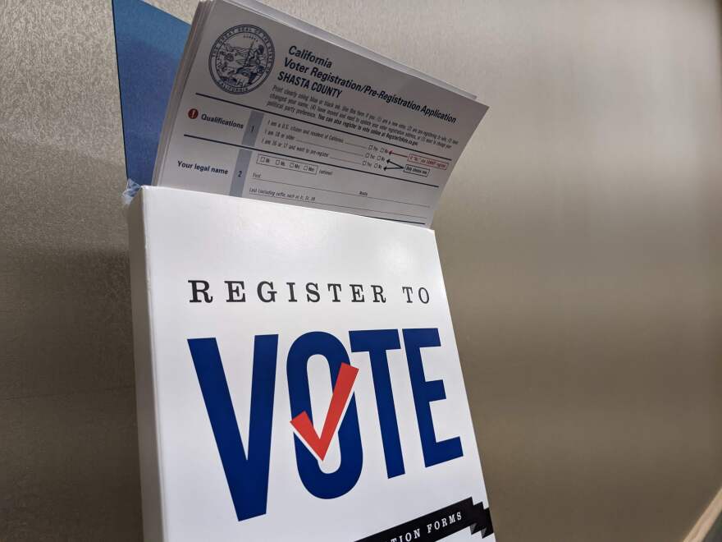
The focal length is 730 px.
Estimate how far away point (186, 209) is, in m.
0.310
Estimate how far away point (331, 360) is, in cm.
34.1
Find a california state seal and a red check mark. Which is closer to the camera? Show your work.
California state seal: at (241, 59), depth ≈ 30.2 cm
Red check mark: at (330, 415), depth ≈ 33.4 cm
Compare the depths: 30.2 < 33.4
Closer: california state seal
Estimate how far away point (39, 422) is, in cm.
32.1
